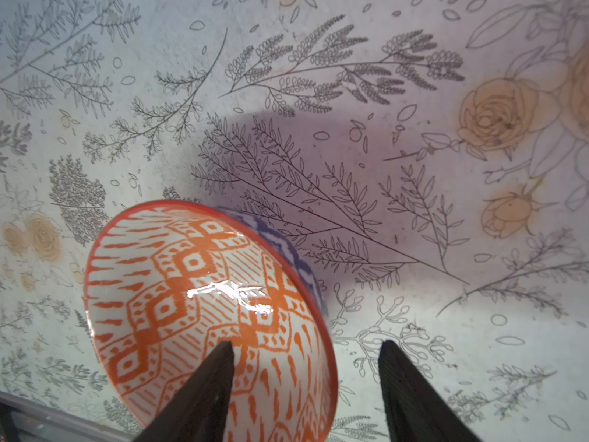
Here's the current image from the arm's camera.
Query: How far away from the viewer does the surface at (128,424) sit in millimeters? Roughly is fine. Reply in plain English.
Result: It's 243mm away.
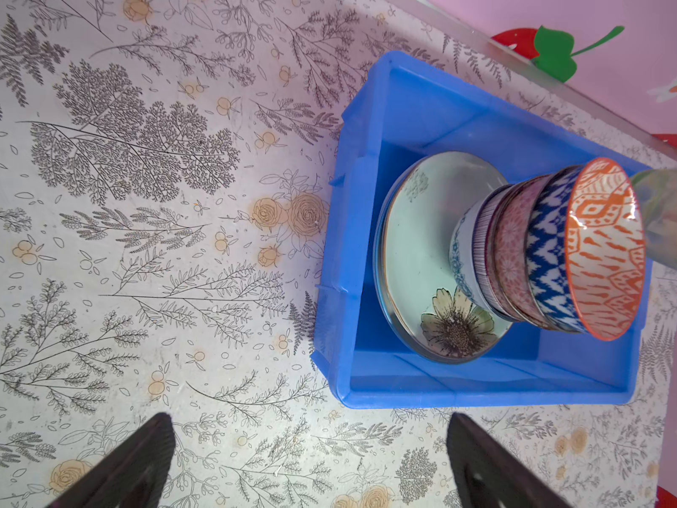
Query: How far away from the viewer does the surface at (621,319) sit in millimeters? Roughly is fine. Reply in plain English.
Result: It's 231mm away.
